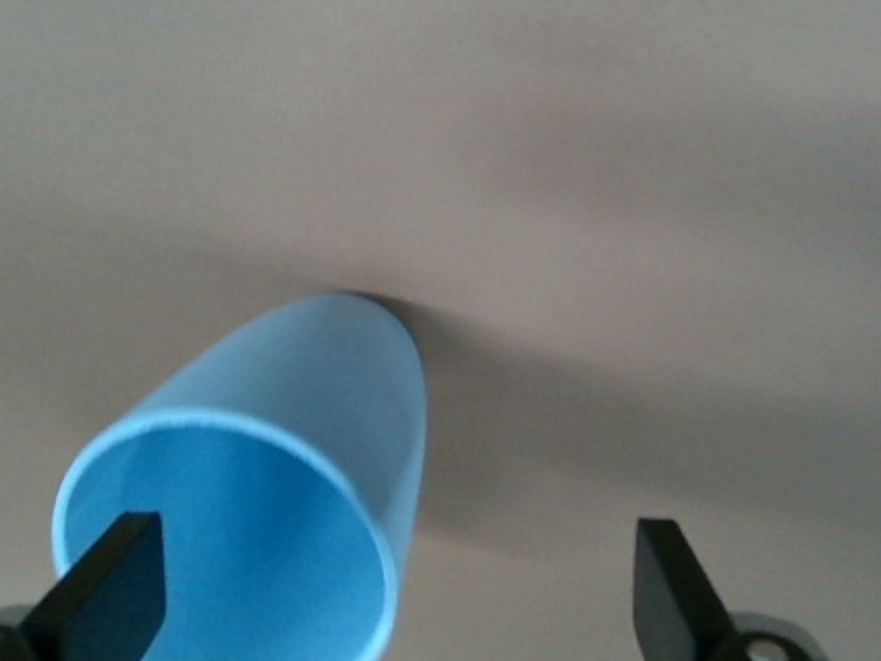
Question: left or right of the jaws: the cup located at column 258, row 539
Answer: Looks like left.

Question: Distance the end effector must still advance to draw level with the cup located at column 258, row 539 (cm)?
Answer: I'd say 6.5 cm.

